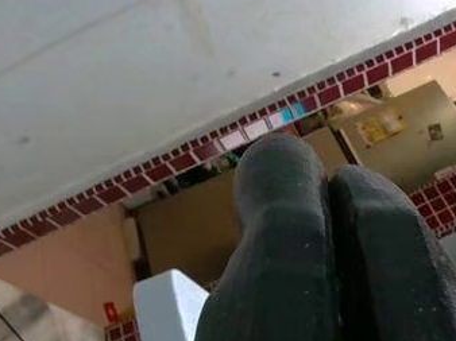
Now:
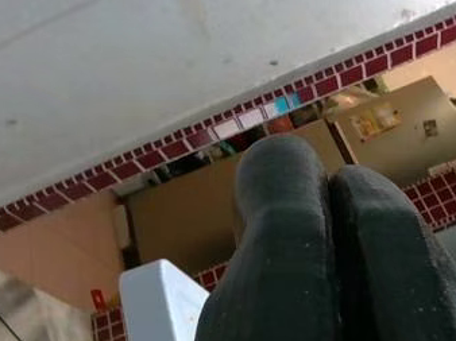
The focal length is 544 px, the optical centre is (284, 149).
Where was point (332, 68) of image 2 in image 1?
[334, 77]
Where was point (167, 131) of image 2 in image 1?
[175, 144]
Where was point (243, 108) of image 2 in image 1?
[248, 120]
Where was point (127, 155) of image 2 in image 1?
[136, 169]
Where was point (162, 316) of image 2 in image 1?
[174, 325]
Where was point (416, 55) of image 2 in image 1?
[416, 62]
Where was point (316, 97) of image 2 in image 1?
[320, 106]
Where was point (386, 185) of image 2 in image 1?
on the gripper
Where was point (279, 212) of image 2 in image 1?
on the gripper
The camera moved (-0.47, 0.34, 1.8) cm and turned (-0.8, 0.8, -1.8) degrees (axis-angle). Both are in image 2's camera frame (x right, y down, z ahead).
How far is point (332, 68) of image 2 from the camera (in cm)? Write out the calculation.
Match in image 1: (334, 77)
Lens distortion: small
Corrected for the turn = (334, 77) rotated by (0.8, -0.8, 1.8) degrees = (329, 71)
Parallax in x = 329 - 332 = -3 px, too small to triangulate
Depth by eye ≈ 96.8 cm
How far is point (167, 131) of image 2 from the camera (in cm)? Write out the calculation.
Match in image 1: (175, 144)
Lens distortion: small
Corrected for the turn = (175, 144) rotated by (0.8, -0.8, 1.8) degrees = (167, 133)
Parallax in y = 133 - 131 = 2 px, too small to triangulate
Depth by eye ≈ 94.8 cm
